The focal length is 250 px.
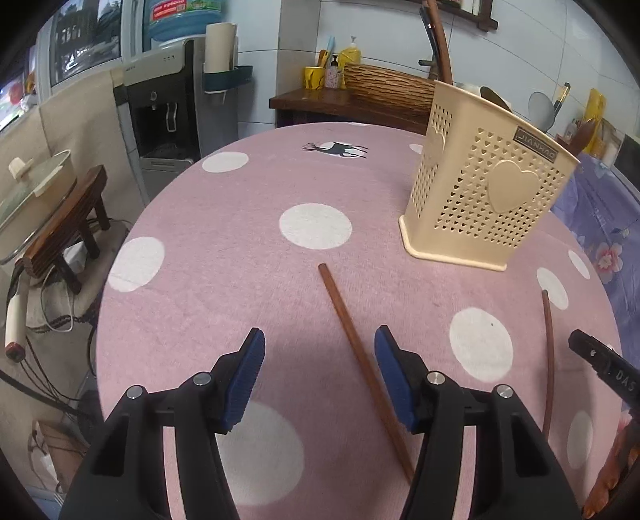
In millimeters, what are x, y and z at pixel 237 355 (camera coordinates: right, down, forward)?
(-34, 35, 91)

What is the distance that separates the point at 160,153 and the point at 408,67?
3.631ft

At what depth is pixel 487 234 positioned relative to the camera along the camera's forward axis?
191mm

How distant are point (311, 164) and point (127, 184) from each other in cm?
86.4

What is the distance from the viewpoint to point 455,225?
19.3cm

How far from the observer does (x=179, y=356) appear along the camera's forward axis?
0.469ft

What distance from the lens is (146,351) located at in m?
0.140

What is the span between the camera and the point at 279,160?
332 mm

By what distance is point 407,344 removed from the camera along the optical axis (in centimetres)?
16.6

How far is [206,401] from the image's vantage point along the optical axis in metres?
0.066

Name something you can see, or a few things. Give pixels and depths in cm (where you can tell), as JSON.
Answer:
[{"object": "wooden stool", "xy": [64, 224]}, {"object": "wicker basket", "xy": [384, 84], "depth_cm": 57.9}, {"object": "round table", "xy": [224, 256], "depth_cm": 20.5}, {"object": "water dispenser", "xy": [168, 108]}, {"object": "cream perforated utensil holder", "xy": [484, 200], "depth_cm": 16.4}]

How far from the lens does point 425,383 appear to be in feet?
0.236

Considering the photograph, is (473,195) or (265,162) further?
(265,162)

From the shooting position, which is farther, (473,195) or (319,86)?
(319,86)

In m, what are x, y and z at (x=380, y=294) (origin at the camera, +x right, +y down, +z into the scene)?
(0.048, 0.021, 0.193)

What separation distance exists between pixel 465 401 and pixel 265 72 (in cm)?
97.0

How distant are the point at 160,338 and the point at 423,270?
22.9 cm

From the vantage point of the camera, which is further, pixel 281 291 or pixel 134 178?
pixel 134 178
